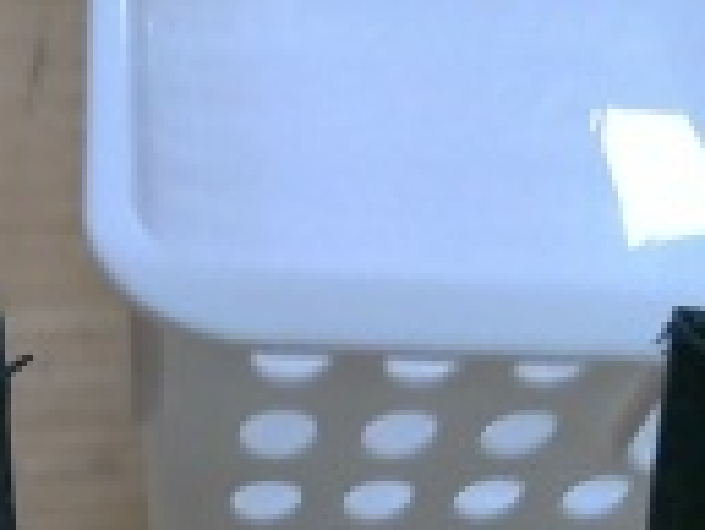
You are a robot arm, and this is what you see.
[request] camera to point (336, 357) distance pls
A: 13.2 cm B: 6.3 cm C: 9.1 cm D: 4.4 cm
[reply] A
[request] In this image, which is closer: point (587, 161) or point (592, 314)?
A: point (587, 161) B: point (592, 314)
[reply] B
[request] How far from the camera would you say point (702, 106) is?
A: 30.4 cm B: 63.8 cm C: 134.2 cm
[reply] A
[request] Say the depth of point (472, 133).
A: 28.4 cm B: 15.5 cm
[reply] A
